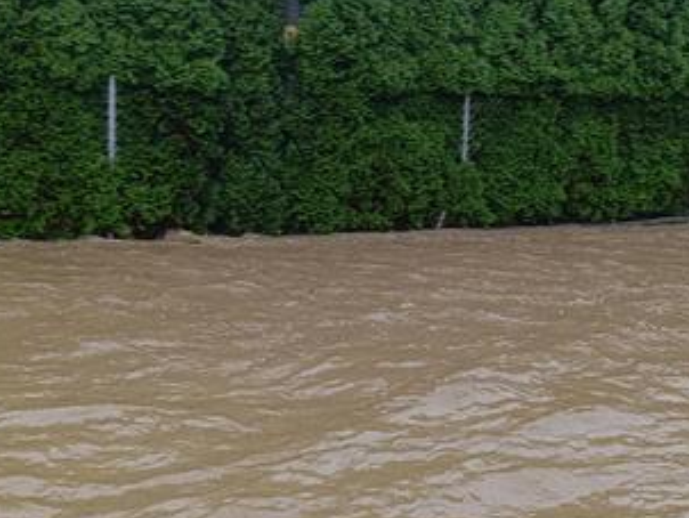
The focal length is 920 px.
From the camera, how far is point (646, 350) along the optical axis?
438 centimetres

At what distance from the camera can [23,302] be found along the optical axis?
5064mm

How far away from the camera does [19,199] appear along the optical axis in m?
6.66

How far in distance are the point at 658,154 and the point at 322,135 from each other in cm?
331

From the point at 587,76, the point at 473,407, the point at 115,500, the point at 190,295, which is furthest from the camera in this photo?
the point at 587,76

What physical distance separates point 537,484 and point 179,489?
3.64 feet

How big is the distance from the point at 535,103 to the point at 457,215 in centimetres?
121

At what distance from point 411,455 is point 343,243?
4.04 meters

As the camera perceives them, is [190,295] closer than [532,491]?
No

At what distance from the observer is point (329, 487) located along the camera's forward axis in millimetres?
2956

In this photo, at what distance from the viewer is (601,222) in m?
8.31

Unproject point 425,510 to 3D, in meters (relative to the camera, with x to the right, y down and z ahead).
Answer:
(0.25, 0.74, 2.81)

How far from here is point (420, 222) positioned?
772 cm

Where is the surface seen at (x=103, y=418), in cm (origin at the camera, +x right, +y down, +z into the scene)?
(-85, 56, 349)

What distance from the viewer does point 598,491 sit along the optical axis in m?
2.92

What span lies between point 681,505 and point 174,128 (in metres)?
5.05

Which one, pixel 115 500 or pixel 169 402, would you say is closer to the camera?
pixel 115 500

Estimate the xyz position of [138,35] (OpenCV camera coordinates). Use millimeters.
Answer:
(-1494, -1637, 6734)

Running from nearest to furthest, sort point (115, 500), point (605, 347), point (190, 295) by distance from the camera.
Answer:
1. point (115, 500)
2. point (605, 347)
3. point (190, 295)

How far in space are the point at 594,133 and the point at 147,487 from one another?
610 cm

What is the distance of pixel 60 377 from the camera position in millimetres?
3908

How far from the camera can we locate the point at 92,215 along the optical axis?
22.4ft
